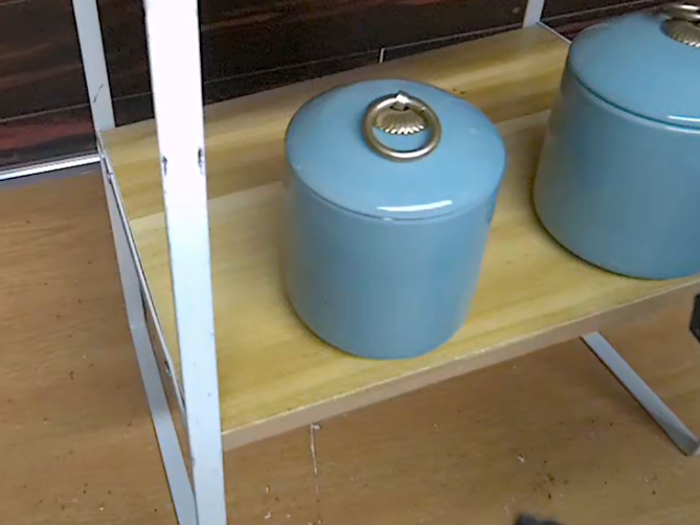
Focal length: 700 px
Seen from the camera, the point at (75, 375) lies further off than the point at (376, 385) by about 17.6 centimeters.
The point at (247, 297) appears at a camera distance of 30.5 centimeters.
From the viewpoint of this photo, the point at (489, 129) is 26.1 centimeters away.
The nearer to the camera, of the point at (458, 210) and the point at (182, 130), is the point at (182, 130).
